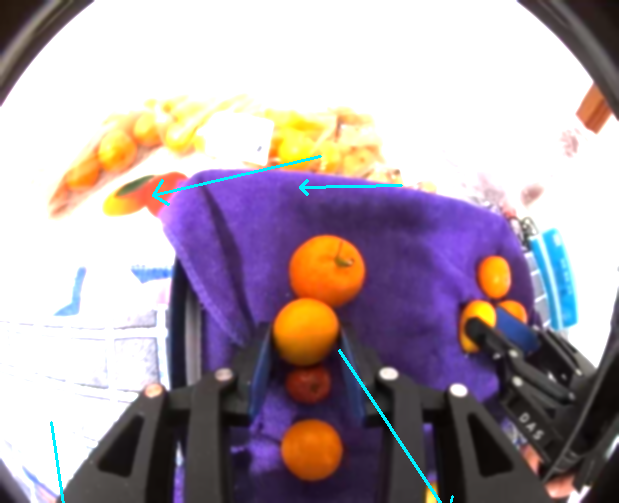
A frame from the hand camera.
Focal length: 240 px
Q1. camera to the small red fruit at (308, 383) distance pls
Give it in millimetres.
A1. 112

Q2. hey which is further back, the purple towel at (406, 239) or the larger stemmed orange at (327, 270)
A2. purple towel

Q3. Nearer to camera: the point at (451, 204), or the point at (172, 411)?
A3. point at (172, 411)

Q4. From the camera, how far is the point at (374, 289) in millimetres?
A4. 162

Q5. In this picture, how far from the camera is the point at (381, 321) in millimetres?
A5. 153

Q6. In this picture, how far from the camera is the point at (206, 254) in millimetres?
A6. 121

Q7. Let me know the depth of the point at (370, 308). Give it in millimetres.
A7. 155

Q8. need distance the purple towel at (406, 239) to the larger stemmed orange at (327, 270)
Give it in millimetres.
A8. 102

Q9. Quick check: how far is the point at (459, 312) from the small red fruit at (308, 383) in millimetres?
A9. 145

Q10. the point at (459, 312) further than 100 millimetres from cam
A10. Yes.

